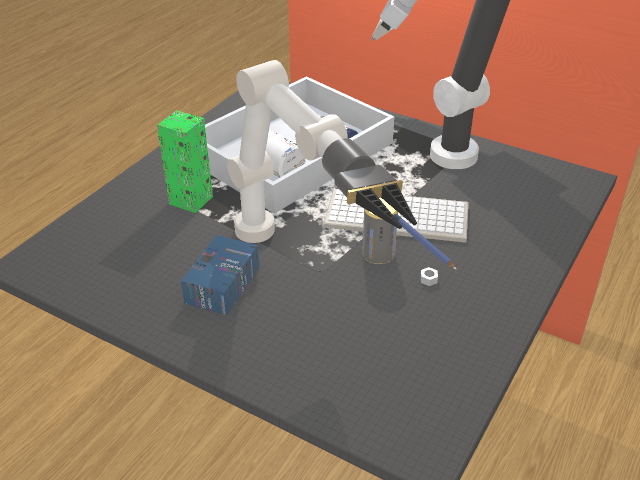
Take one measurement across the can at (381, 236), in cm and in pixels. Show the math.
True size ≈ 6.5 cm
Opposite edges: (363, 236), (395, 237)
Size in pixels = sqrt((395 - 363)^2 + (237 - 236)^2) = 32 px
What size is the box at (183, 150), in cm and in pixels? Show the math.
True size ≈ 21.7 cm
Opposite edges: (179, 111), (190, 210)
Size in pixels = sqrt((190 - 179)^2 + (210 - 111)^2) = 100 px
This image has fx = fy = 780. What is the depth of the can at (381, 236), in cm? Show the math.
Depth = focal length * true size / size in pixels = 780 * 6.5 / 32 = 158.4 cm
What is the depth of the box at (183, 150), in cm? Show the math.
Depth = focal length * true size / size in pixels = 780 * 21.7 / 100 = 169.3 cm
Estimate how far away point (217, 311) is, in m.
1.456
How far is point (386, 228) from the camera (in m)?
1.505
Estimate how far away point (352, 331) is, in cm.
142.0
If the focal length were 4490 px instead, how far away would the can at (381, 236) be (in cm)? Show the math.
Depth = focal length * true size / size in pixels = 4490 * 6.5 / 32 = 912.0 cm
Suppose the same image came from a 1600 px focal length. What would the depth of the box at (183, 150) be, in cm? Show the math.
Depth = focal length * true size / size in pixels = 1600 * 21.7 / 100 = 347.2 cm
